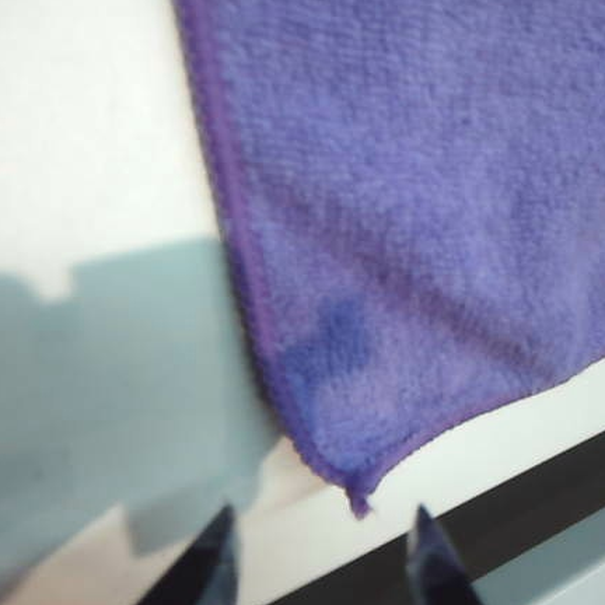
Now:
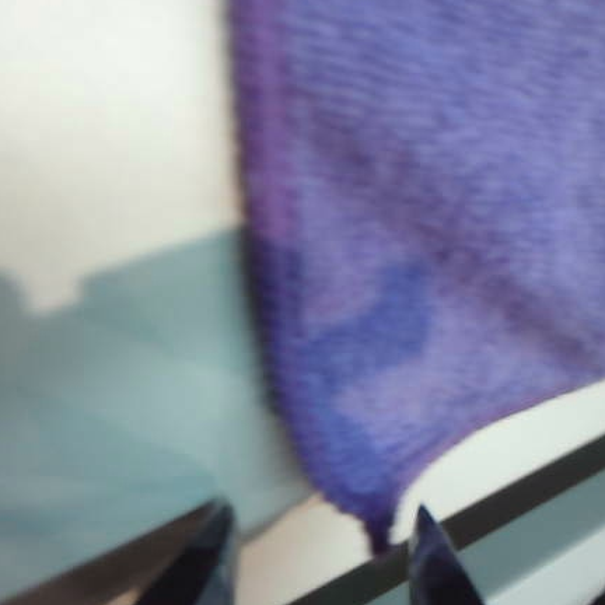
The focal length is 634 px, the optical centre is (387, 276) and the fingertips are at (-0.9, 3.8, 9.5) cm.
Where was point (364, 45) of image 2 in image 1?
[292, 130]
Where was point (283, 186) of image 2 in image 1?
[249, 229]
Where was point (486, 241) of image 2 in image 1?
[411, 262]
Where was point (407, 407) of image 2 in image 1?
[378, 405]
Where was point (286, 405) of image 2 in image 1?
[275, 395]
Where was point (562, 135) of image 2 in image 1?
[461, 181]
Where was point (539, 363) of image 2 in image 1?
[491, 369]
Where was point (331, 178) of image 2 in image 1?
[282, 221]
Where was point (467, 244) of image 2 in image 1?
[396, 266]
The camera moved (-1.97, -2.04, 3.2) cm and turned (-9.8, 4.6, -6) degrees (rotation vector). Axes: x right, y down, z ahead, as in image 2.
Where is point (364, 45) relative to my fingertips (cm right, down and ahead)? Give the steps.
In image 1: (292, 130)
Lens distortion: small
With the camera's turn undone = (292, 130) rotated by (9.8, -4.6, 6) degrees = (255, -6)
Parallax in x = 255 - 364 = -109 px
Pixels from centre = 255 - 387 = -132 px
Depth = (focal length * move right - pixels from centre * move ahead) / parallax = (634 * (-1.97) - (-132) * 3.2) / (-109) = (-1248.98 - (-422.4)) / (-109) = -826.58 / (-109) = 7.6 cm
Right of the camera = (x - centre x) * depth / focal length = (364 - 387) * 7.6 / 634 = -0.3 cm
Down from the camera = (y - centre y) * depth / focal length = (45 - 276) * 7.6 / 634 = -2.8 cm
Offset = (right, down, depth) - fingertips = (-0.3, -2.8, 7.6) - (-0.9, 3.8, 9.5) = (0.6, -6.6, -1.9) cm
Is that point where the fingertips would close? no
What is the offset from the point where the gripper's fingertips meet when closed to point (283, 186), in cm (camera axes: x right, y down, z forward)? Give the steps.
In image 1: (249, 229)
Lens distortion: small
With the camera's turn undone = (249, 229) rotated by (9.8, -4.6, 6) degrees = (201, 97)
Parallax in y = 97 - 186 = -89 px
Pixels from centre = 97 - 276 = -179 px
Depth = (focal length * move down - pixels from centre * move ahead) / parallax = (634 * (-2.04) - (-179) * 3.2) / (-89) = (-1293.36 - (-572.8)) / (-89) = -720.56 / (-89) = 8.1 cm
Right of the camera = (x - centre x) * depth / focal length = (283 - 387) * 8.1 / 634 = -1.3 cm
Down from the camera = (y - centre y) * depth / focal length = (186 - 276) * 8.1 / 634 = -1.1 cm
Offset = (right, down, depth) - fingertips = (-1.3, -1.1, 8.1) - (-0.9, 3.8, 9.5) = (-0.4, -4.9, -1.4) cm
Is that point where the fingertips would close? no
